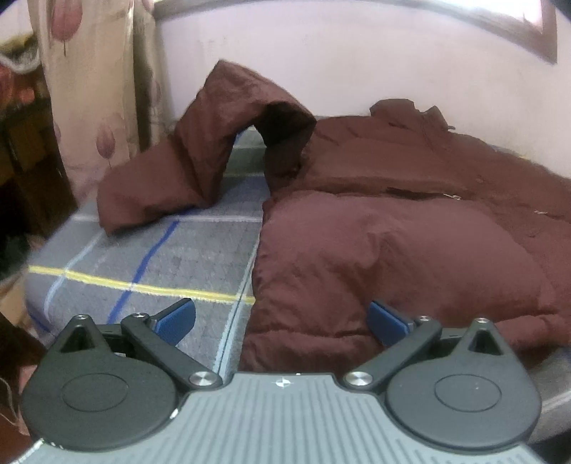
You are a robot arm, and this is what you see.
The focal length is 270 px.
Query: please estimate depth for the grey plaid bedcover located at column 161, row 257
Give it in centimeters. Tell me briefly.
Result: Around 24.9 centimetres.
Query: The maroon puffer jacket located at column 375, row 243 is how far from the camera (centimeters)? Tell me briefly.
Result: 17.0 centimetres.
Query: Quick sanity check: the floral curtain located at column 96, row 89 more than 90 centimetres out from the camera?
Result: no
